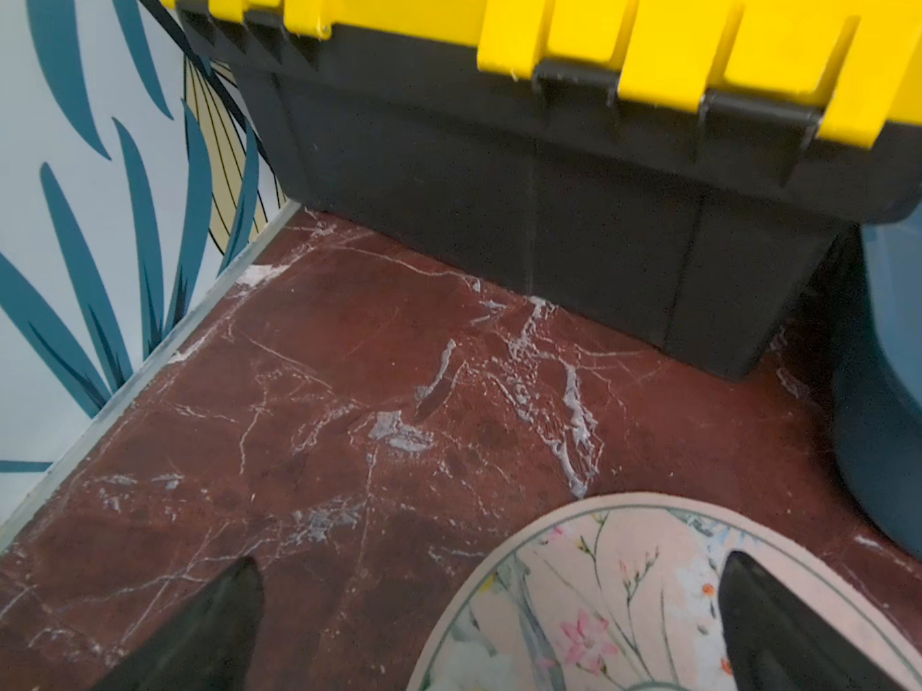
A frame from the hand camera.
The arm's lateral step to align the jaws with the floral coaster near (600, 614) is 0.040 m to the right.
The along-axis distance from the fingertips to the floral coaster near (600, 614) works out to 0.038 m.
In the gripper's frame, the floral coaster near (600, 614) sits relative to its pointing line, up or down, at 0.076 m down.
